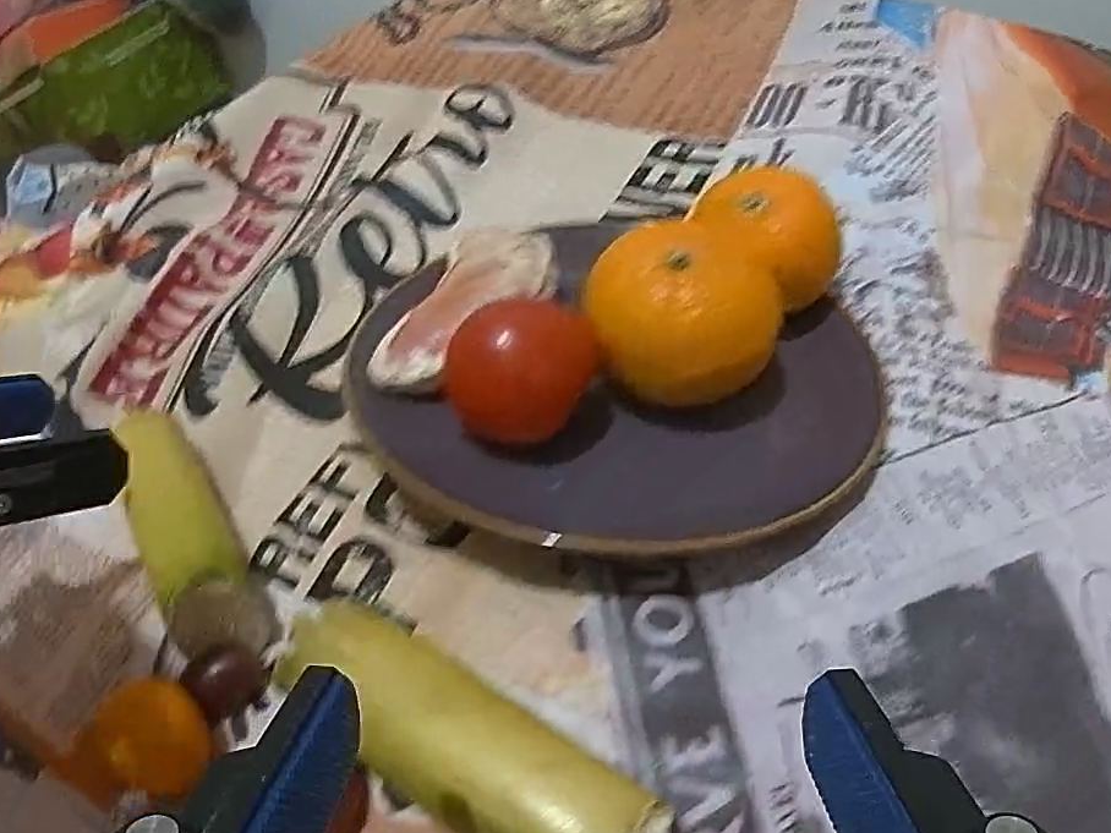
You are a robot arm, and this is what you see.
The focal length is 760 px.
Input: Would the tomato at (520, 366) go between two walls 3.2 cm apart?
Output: nope
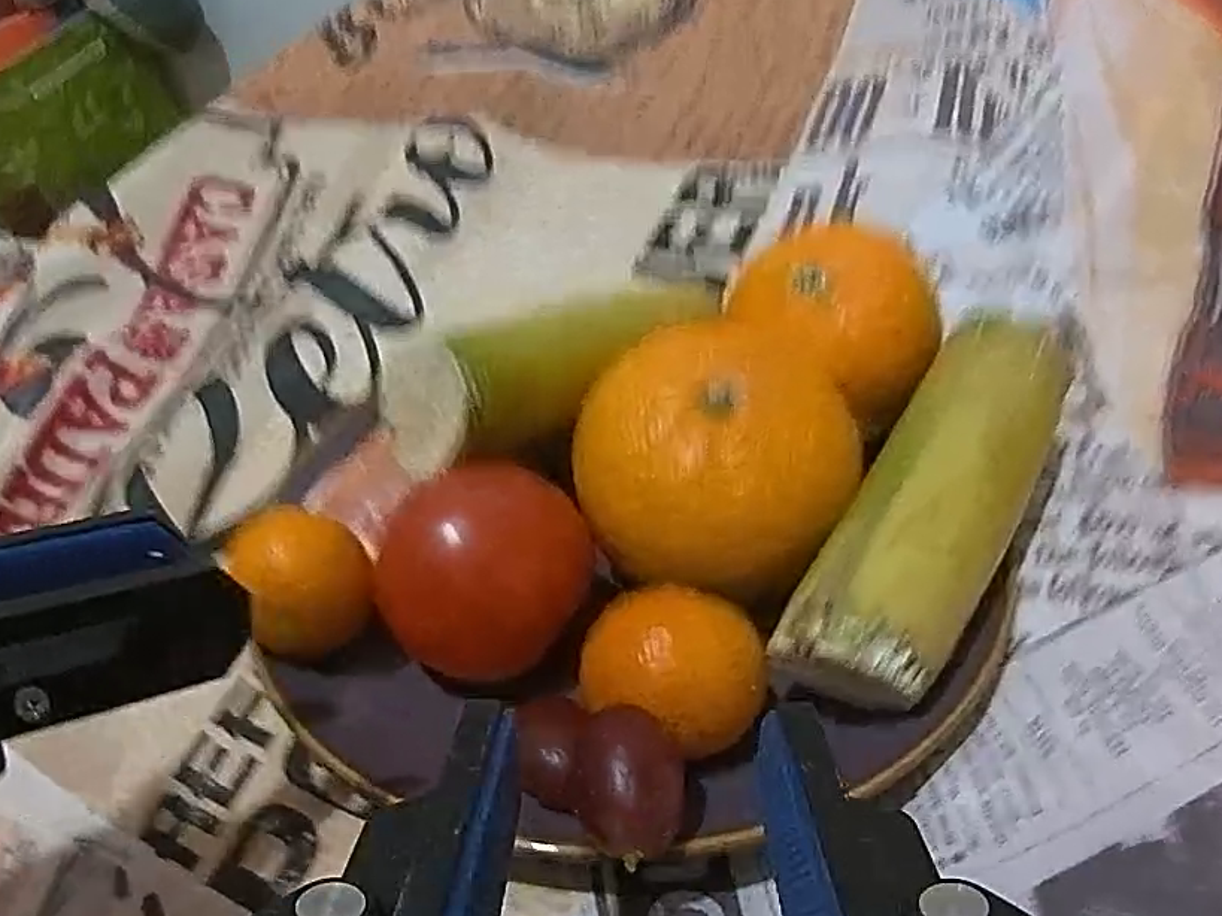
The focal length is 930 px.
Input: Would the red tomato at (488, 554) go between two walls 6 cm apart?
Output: yep
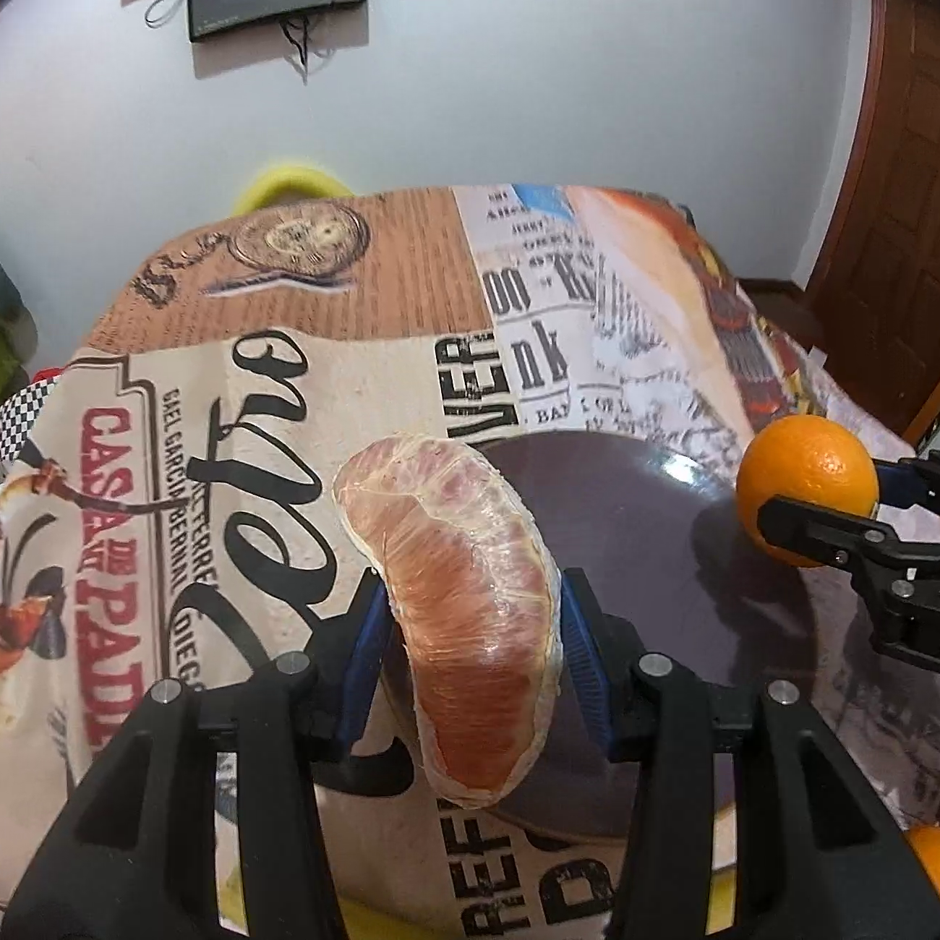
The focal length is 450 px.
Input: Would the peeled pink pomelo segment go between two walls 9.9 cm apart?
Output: yep
